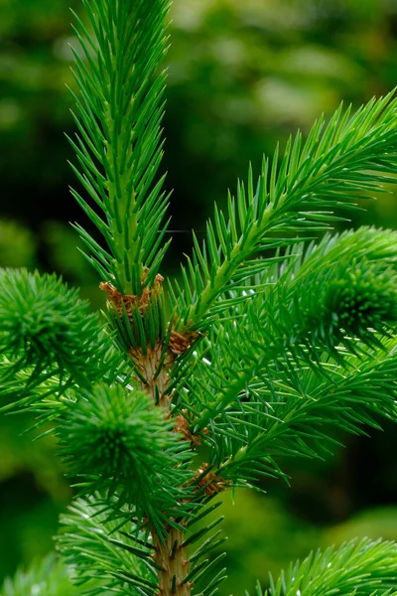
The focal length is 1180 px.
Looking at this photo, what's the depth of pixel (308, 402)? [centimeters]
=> 44 cm
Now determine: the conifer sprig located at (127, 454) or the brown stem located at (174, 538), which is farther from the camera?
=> The brown stem
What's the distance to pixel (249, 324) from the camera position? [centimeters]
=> 42 cm
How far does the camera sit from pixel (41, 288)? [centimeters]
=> 37 cm
